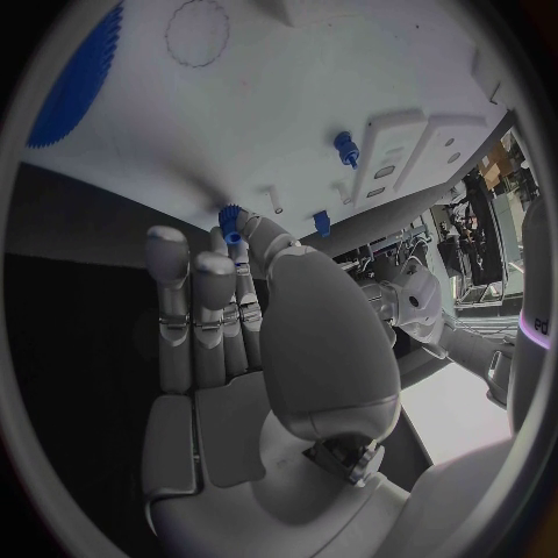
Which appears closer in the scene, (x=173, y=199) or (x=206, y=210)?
(x=173, y=199)

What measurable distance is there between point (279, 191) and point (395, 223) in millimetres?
450

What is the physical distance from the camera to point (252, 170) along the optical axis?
0.325 feet

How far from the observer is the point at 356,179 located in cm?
13.8

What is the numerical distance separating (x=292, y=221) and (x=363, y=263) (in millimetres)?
1380

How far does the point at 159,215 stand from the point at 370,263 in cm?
166.1

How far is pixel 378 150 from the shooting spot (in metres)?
0.09

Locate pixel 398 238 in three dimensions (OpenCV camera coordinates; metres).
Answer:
(1.055, -0.278, 1.089)

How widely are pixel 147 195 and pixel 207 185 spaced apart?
0.04 meters

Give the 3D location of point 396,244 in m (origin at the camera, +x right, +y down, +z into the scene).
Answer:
(1.122, -0.255, 1.179)

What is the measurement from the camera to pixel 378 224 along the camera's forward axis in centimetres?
34.8

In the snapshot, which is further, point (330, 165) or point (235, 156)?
point (330, 165)

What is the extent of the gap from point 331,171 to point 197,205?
11.7 cm

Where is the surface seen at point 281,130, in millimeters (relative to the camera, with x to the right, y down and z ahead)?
(4, -70, 76)

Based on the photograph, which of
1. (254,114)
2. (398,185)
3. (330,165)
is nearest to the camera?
(254,114)

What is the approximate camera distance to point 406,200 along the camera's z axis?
236mm

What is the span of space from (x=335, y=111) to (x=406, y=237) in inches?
61.52

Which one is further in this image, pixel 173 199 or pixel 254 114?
pixel 173 199

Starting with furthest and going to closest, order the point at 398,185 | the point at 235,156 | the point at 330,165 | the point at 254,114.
1. the point at 398,185
2. the point at 330,165
3. the point at 235,156
4. the point at 254,114

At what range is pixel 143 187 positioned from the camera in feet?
0.23

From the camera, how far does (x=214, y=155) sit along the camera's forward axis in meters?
0.08

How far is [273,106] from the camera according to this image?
61 millimetres

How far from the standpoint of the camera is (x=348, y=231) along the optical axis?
1.099ft
